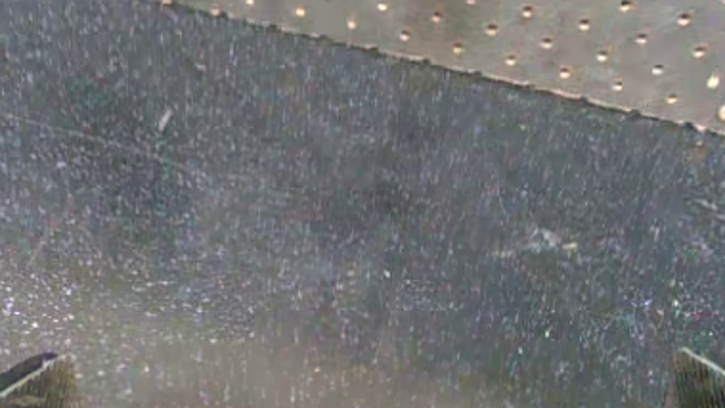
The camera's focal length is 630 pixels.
which of point <104, 309> and point <507, 77> does the camera see from farther away
point <507, 77>
point <268, 326> further than 0.16 m from cam
yes
Judge whether point <90, 104> lies more than 0.1 m away from the camera.
yes
Of the two, point <458, 334> and point <637, 236>, which one is farther back?
point <637, 236>
